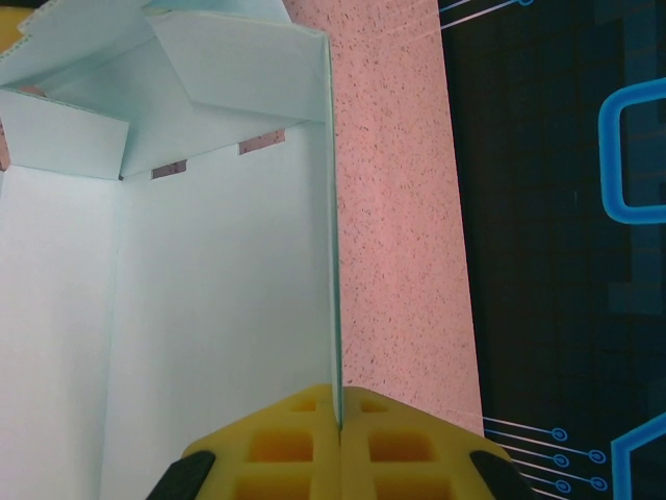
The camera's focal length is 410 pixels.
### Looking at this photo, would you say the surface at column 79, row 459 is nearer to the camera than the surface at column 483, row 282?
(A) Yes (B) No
A

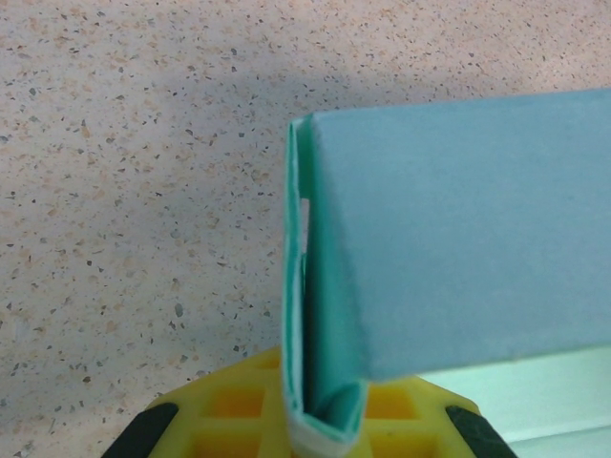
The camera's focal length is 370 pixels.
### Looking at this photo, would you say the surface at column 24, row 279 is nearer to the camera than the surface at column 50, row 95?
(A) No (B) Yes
B

